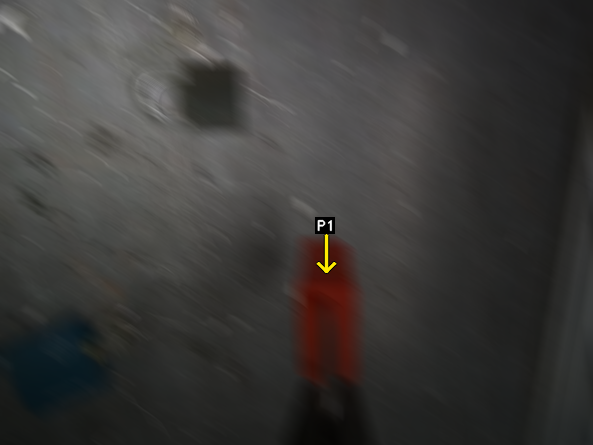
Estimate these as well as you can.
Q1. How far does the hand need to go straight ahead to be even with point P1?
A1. About 4.0 centimetres along the axis.

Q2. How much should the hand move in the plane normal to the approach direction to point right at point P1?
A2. Shift 0.0 centimetres to the left and 1.7 centimetres up.

